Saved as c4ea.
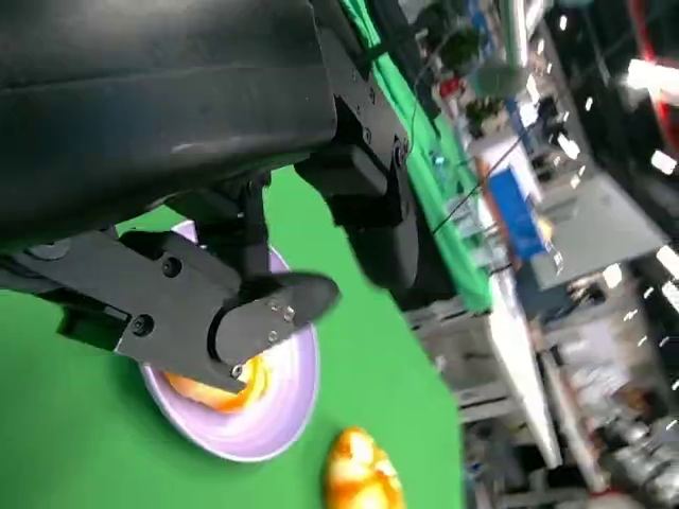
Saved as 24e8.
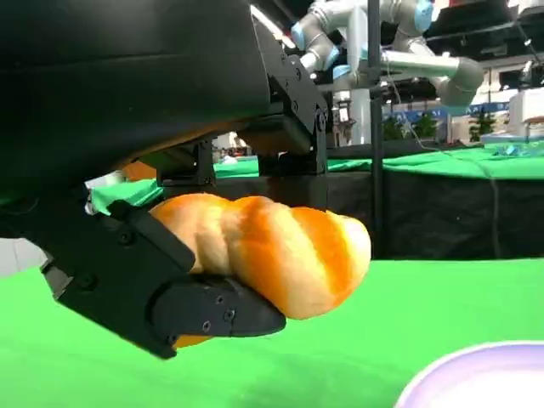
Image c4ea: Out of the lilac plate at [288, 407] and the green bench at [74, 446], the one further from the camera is the lilac plate.
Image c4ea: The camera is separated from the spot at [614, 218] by 130.9cm.
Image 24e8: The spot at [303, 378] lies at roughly 22.6cm from the camera.
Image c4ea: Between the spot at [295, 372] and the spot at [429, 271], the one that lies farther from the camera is the spot at [429, 271].
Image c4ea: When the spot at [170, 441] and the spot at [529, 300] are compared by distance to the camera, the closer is the spot at [170, 441].
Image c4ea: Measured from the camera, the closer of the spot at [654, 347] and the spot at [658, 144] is the spot at [654, 347].
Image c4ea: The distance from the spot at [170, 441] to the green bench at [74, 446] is 6.0cm.
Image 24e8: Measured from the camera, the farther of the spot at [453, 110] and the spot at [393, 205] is the spot at [453, 110].
